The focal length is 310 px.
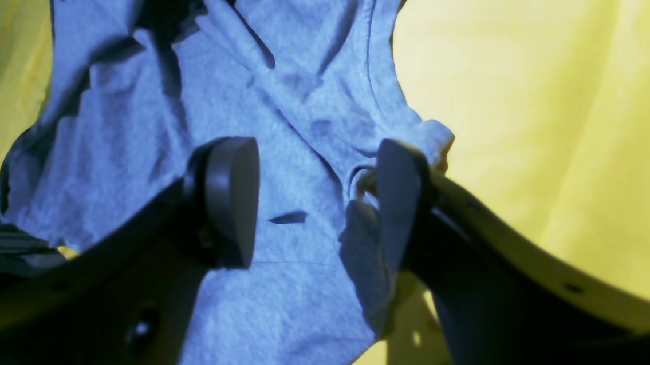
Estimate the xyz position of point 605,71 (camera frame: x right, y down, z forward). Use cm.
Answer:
(15.6, -6.2, 17.7)

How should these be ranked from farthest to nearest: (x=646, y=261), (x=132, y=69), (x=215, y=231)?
(x=132, y=69) → (x=646, y=261) → (x=215, y=231)

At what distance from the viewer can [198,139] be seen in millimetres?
283

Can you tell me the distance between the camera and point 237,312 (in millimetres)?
244

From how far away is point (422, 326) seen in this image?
0.644 ft

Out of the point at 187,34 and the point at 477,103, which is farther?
the point at 187,34

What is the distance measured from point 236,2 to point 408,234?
0.284 m

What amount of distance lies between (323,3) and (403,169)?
0.201 meters

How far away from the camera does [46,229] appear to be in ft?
1.153

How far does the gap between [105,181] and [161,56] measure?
5.64 inches

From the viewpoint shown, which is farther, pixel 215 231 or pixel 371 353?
pixel 371 353

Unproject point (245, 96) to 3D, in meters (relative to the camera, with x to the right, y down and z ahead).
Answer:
(-0.069, -0.075, 0.268)

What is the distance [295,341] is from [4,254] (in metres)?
1.266

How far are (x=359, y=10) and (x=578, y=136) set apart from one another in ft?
0.538

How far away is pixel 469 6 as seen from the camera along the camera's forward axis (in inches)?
8.25

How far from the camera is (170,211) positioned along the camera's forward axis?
0.247 feet

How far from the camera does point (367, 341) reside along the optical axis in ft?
0.677

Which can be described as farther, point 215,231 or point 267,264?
point 267,264

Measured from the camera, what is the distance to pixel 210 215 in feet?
0.283

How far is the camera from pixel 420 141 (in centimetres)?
20.1

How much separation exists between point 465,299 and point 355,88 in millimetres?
182

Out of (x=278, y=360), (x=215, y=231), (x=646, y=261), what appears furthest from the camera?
(x=278, y=360)

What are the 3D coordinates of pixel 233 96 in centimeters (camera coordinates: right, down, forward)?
(-8.1, -7.6, 27.4)
